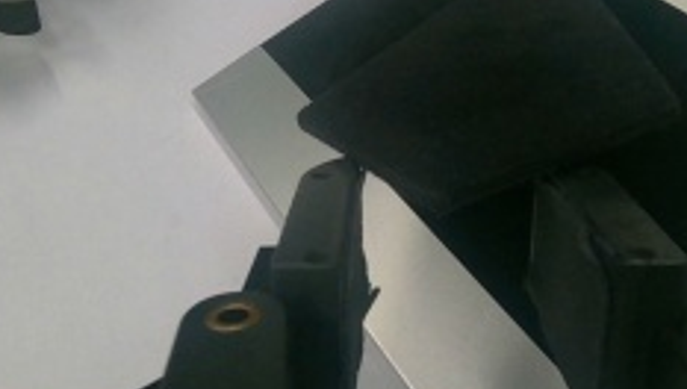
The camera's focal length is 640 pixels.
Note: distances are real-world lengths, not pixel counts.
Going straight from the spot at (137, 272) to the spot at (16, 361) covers 0.040 m.
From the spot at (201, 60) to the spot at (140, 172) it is 0.050 m.
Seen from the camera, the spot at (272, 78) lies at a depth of 0.222 m.
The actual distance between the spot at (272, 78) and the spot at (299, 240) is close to 0.151 m.
